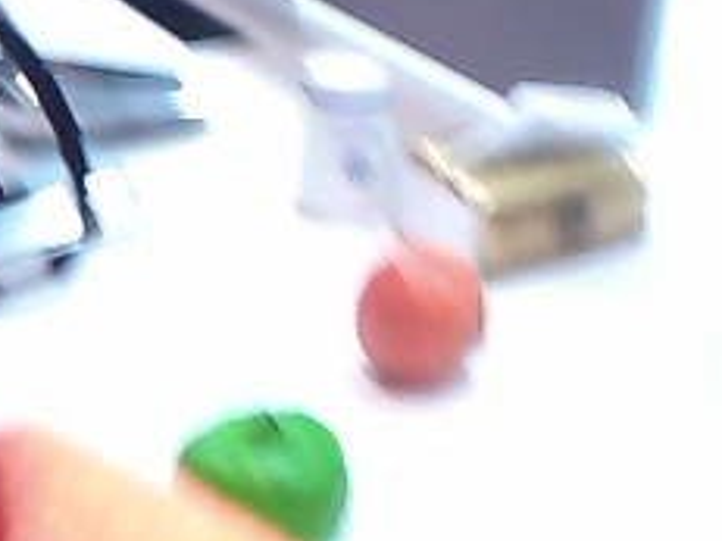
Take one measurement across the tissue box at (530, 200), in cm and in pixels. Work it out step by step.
True size: about 6.9 cm
Edge pixels: (528, 265), (532, 153)
Size in the image = sqrt((532 - 528)^2 + (265 - 153)^2) = 112 px
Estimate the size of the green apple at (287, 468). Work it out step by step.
True size: about 6.2 cm
Edge pixels: (217, 425), (345, 504)
Size in the image = sqrt((345 - 217)^2 + (504 - 425)^2) = 150 px
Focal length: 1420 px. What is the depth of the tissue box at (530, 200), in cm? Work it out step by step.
Distance = focal length * true size / size in the image = 1420 * 6.9 / 112 = 87.5 cm
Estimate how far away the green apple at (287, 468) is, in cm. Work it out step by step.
Distance = focal length * true size / size in the image = 1420 * 6.2 / 150 = 58.7 cm
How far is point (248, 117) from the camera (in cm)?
109.1
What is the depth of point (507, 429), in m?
0.716
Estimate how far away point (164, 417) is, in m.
0.721
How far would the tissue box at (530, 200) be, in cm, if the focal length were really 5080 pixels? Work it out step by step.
Distance = focal length * true size / size in the image = 5080 * 6.9 / 112 = 313.0 cm
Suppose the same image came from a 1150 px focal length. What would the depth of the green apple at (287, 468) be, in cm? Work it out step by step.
Distance = focal length * true size / size in the image = 1150 * 6.2 / 150 = 47.5 cm
